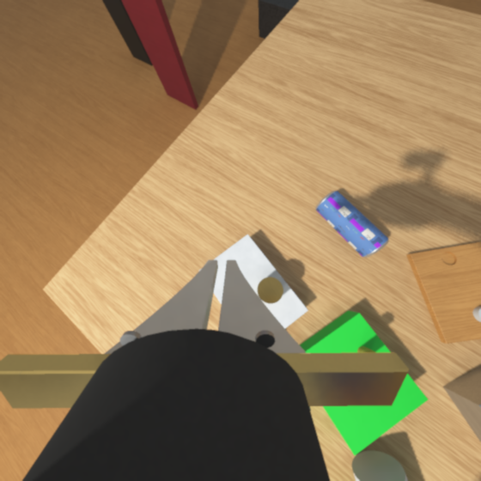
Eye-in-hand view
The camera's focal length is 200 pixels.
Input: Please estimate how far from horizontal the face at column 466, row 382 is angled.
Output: approx. 90°
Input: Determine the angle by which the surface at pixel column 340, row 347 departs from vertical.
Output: approx. 90°
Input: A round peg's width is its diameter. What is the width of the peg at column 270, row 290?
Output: approx. 4 cm
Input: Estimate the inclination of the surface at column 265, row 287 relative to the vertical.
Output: approx. 90°
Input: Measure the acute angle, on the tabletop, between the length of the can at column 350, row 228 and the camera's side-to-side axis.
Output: approx. 53°
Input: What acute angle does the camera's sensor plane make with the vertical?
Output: approx. 74°
